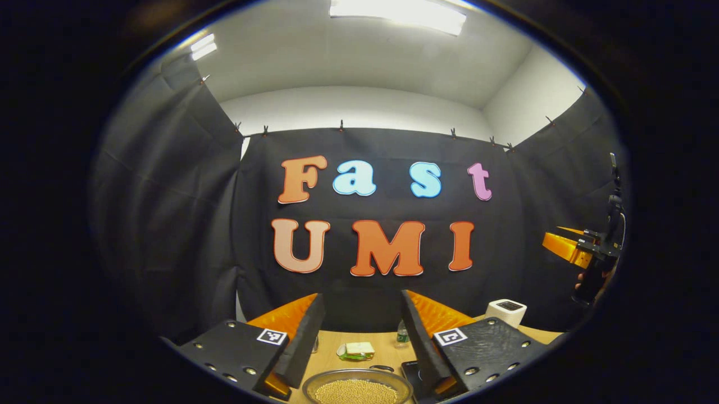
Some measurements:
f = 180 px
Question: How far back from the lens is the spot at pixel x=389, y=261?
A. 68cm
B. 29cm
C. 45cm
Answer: A

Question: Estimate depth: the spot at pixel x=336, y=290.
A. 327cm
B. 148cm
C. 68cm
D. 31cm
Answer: C

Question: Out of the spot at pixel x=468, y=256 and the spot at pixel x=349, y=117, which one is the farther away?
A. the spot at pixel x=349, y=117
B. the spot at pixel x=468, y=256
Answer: A

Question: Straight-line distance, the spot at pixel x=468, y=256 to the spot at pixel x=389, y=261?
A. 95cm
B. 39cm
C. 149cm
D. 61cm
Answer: B

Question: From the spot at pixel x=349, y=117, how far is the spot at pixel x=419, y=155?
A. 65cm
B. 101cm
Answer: A

